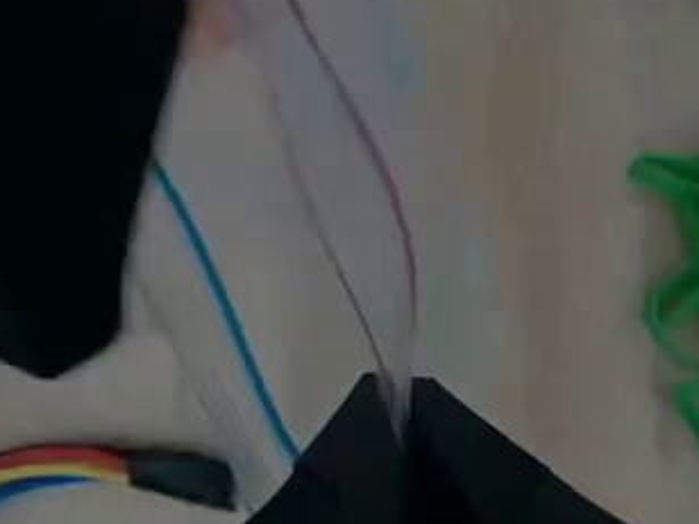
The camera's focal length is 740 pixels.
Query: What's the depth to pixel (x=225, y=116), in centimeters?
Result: 27.7 centimeters
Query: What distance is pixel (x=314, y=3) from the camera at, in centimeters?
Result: 27.4 centimeters
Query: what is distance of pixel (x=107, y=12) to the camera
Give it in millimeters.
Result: 63 millimeters
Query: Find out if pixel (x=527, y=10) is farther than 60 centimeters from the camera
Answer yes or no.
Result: no
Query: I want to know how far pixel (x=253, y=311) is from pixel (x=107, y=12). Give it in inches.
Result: 8.4 inches
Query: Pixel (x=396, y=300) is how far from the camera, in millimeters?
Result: 266 millimeters
